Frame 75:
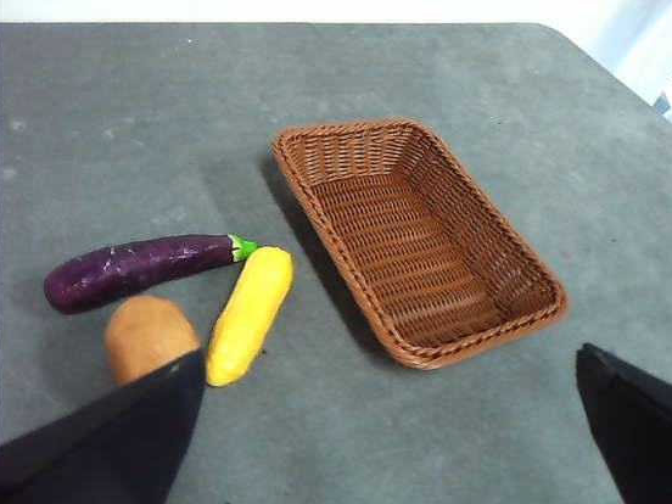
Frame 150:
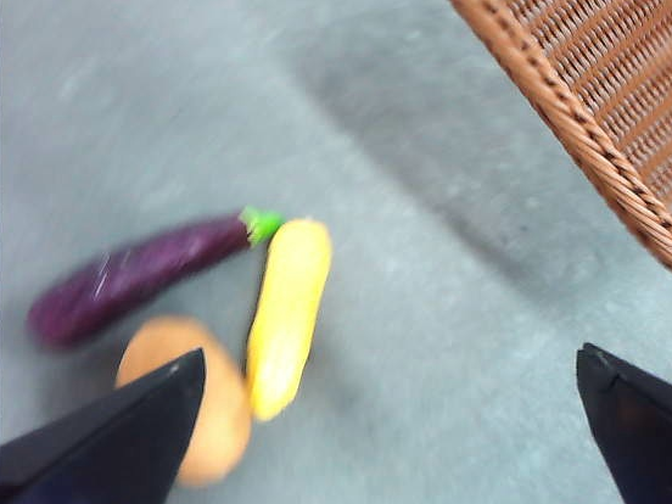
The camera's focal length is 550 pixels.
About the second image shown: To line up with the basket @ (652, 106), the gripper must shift right.
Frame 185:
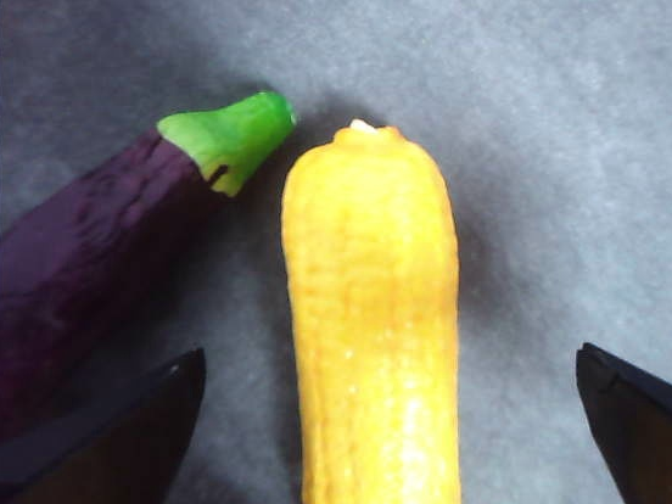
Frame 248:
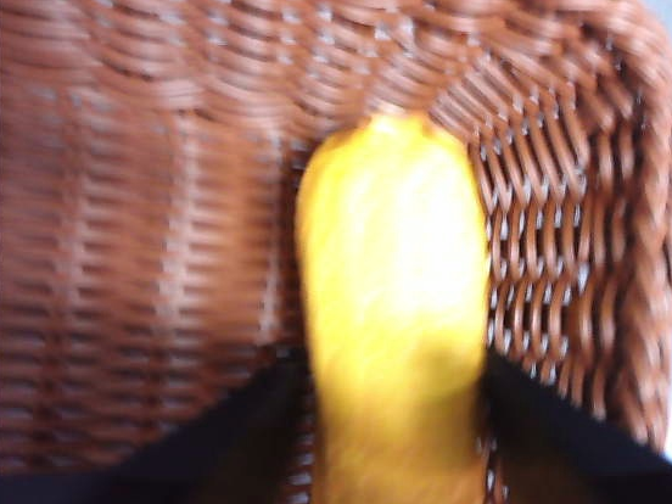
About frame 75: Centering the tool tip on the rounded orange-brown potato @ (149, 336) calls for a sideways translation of 6.4 inches to the left.
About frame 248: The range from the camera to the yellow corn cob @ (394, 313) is 4.4 inches.
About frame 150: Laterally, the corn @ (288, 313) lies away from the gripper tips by 2.6 inches to the left.
